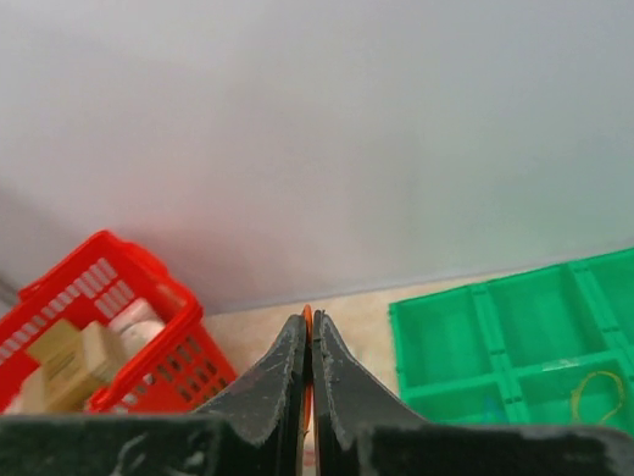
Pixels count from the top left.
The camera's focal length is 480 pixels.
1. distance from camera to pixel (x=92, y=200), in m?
Roughly 0.75 meters from the viewpoint.
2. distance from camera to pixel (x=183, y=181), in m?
Roughly 0.70 meters from the viewpoint.
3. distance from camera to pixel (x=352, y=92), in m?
Roughly 0.57 meters from the viewpoint.
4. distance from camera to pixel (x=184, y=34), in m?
Roughly 0.54 meters from the viewpoint.
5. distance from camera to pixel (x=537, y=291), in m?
Roughly 0.65 meters from the viewpoint.
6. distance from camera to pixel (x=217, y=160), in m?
Roughly 0.66 meters from the viewpoint.
